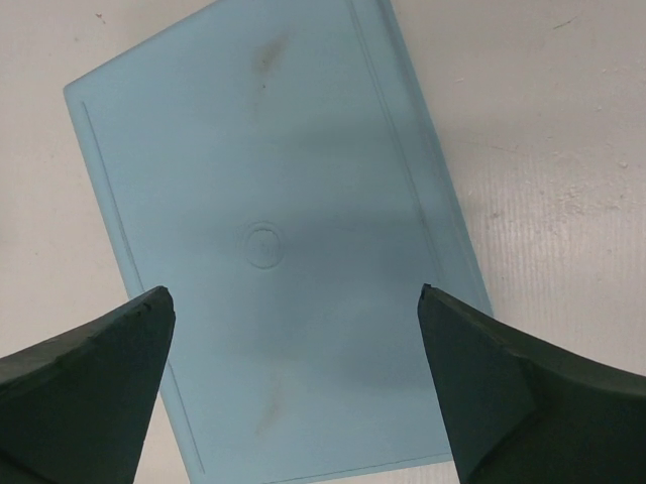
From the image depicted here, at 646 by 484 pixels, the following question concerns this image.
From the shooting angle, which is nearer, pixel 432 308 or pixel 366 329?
pixel 432 308

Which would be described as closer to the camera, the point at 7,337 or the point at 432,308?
the point at 432,308

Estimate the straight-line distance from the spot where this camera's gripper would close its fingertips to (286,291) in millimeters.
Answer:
91

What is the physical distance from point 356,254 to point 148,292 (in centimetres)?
11.9

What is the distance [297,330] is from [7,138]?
32.8 cm

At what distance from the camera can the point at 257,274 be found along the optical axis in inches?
9.49

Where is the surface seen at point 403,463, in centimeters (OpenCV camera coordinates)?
(4.3, 11.9, 23.4)

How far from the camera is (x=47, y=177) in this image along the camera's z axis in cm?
36.4

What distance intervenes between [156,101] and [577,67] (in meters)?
0.252

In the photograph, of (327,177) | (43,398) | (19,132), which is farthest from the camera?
(19,132)

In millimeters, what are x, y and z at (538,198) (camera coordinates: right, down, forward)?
(136, -28, 283)

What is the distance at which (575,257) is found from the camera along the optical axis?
0.925ft

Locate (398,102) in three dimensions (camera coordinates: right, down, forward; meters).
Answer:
(0.037, -0.069, 0.218)

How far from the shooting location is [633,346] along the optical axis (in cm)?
28.0

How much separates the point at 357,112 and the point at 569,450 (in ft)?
0.599

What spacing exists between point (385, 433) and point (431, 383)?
0.038 meters

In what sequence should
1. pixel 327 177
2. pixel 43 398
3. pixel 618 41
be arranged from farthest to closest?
pixel 618 41 → pixel 327 177 → pixel 43 398

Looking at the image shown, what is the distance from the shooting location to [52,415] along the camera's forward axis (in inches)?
2.92

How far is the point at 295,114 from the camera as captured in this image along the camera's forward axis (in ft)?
0.751

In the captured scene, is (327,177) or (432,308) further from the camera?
(327,177)

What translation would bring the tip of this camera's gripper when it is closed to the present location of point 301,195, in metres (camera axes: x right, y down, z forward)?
(-0.002, -0.044, 0.083)

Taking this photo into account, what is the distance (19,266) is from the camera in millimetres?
379

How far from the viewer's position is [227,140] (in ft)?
0.781

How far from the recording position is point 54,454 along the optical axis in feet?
0.245

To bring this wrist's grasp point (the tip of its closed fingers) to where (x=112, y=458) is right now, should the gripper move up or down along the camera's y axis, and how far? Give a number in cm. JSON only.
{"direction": "down", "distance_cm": 3.1}

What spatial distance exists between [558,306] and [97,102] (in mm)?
314

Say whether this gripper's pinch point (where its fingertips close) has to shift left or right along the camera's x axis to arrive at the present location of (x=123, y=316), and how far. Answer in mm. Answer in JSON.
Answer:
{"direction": "left", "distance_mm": 42}
